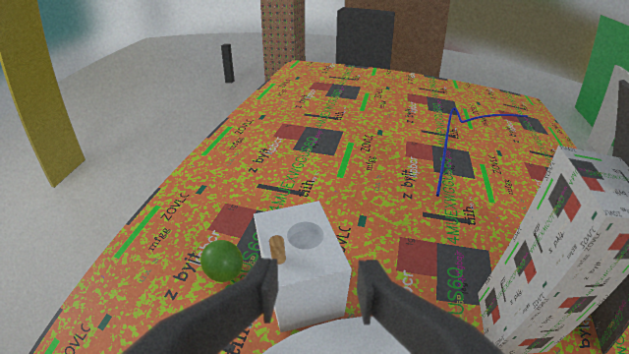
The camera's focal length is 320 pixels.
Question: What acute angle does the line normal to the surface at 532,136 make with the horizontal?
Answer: 90 deg

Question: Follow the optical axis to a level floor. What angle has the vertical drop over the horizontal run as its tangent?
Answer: 38 deg

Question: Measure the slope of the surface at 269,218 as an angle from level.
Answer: 0 deg

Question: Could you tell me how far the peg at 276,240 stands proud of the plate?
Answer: 0.8 in

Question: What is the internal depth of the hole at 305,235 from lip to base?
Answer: 0.4 in

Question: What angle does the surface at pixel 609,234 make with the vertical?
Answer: 0 deg

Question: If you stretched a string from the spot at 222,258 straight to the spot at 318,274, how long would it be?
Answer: 4.1 in

